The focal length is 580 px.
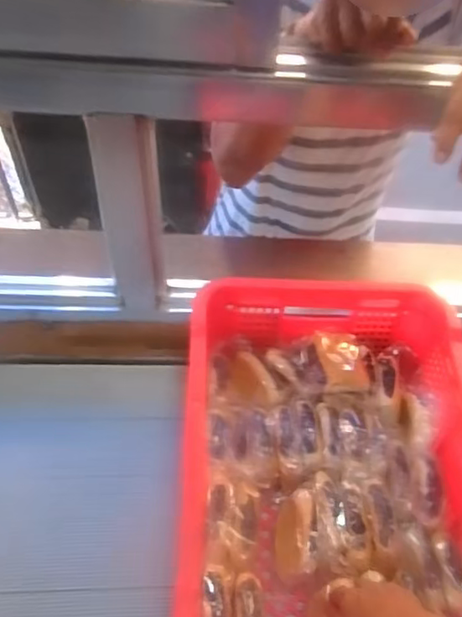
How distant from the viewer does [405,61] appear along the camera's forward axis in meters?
0.641

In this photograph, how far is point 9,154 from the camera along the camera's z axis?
6.581ft

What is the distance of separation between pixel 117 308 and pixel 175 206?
47.23 inches

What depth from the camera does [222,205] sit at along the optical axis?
1.170m

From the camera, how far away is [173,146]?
1933mm

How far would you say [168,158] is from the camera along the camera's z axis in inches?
76.57

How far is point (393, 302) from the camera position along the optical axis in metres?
0.838

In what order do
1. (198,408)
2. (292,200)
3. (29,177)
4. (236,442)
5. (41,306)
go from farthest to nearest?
(29,177)
(292,200)
(41,306)
(236,442)
(198,408)

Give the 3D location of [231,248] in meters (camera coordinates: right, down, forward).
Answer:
(0.004, -0.102, 1.043)

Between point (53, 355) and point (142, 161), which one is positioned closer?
point (142, 161)

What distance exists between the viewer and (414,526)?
2.264 ft

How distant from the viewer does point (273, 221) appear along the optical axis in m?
1.098

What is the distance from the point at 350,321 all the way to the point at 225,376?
206 mm

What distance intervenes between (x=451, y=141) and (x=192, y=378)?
0.394 metres

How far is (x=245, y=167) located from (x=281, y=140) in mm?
64

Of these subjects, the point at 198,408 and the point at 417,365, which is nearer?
the point at 198,408

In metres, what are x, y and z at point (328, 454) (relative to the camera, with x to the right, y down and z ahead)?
(0.134, 0.201, 0.770)

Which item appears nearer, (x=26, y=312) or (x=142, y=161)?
(x=142, y=161)

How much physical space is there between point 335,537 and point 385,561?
6.6cm

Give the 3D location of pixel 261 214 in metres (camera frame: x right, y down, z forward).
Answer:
(0.058, -0.168, 1.087)

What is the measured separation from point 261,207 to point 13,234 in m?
0.443

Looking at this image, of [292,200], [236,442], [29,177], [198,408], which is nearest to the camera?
[198,408]

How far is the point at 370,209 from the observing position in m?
1.106
